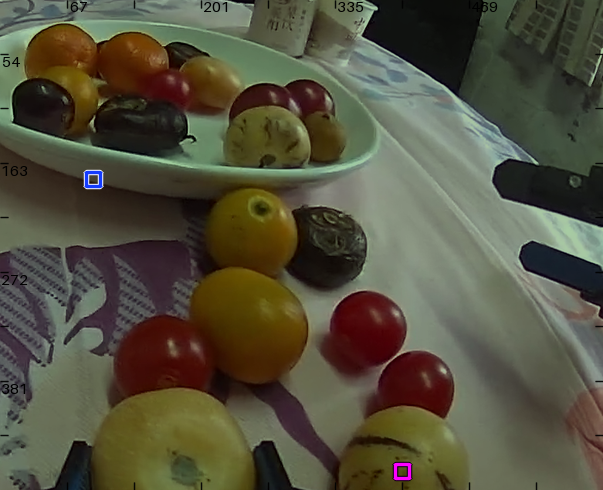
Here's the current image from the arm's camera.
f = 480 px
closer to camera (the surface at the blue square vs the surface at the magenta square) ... the surface at the magenta square
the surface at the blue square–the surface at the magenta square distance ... 16cm
